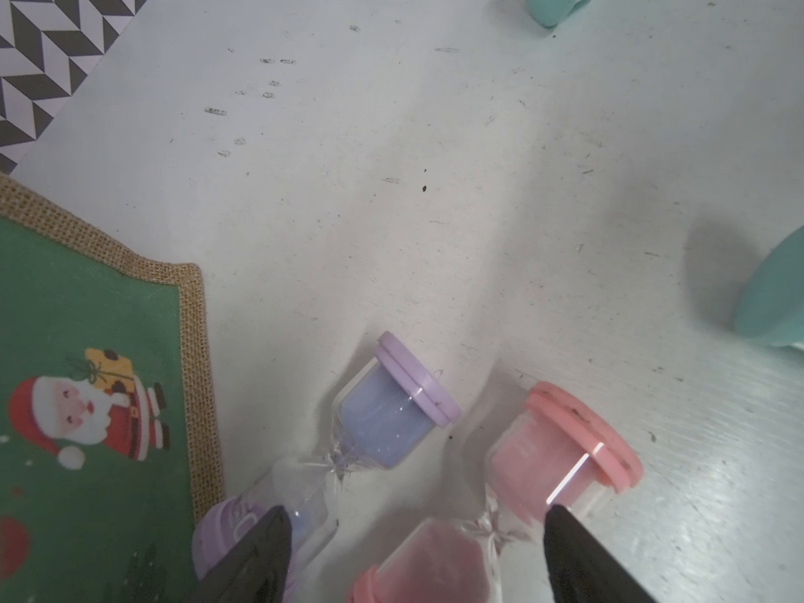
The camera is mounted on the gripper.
Slicing the image top to bottom at a point between the purple hourglass seen at (387, 412) and the pink hourglass seen at (548, 459), would the pink hourglass seen at (548, 459) be in the right or left half?
Right.

Which side of the pink hourglass seen at (548, 459) needs a block so the purple hourglass seen at (387, 412) can't slide sideways into it, left or right, from the camera's view?
Left.

